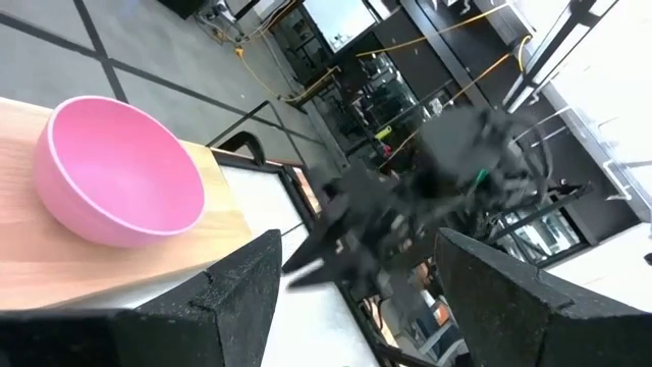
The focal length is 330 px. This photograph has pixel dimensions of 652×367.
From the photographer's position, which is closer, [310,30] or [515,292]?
[515,292]

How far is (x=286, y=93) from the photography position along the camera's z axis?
4.049 m

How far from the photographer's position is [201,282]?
0.223ft

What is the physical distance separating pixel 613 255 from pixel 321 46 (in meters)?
4.201

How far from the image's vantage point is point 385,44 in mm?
3994

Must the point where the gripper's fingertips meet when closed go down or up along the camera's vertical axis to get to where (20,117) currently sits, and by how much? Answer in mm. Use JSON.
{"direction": "up", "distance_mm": 82}

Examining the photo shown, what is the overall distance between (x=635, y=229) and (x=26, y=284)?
496.5 cm

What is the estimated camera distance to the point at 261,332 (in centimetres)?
8.2

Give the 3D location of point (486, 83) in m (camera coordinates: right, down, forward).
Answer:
(1.933, -1.271, 4.036)

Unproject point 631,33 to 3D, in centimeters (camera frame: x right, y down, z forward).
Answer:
(238.3, -121.0, 258.5)

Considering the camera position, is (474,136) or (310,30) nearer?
(474,136)

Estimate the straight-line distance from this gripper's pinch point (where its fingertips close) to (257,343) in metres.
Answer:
0.045

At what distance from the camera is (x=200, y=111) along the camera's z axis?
2.193 meters

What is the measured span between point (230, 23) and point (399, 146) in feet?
7.348

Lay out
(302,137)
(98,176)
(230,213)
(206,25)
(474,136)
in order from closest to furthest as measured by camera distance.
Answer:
1. (474,136)
2. (98,176)
3. (230,213)
4. (206,25)
5. (302,137)

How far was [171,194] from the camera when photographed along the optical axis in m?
0.366

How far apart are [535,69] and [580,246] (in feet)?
7.780

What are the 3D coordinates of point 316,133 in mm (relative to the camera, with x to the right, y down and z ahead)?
(-165, -677, 4198)

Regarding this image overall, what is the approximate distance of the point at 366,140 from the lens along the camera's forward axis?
3.871 m

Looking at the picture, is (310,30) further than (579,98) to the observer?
Yes

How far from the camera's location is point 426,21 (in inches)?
157.59

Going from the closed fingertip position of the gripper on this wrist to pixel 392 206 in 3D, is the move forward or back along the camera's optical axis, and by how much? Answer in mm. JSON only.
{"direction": "forward", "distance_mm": 167}

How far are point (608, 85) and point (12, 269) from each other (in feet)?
13.790

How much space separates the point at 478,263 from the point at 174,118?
208.2cm

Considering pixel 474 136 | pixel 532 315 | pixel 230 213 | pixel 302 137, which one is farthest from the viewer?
pixel 302 137

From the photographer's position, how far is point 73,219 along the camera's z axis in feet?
0.782

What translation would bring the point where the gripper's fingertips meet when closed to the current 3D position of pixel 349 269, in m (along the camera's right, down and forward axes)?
(0.008, 0.055, 0.186)
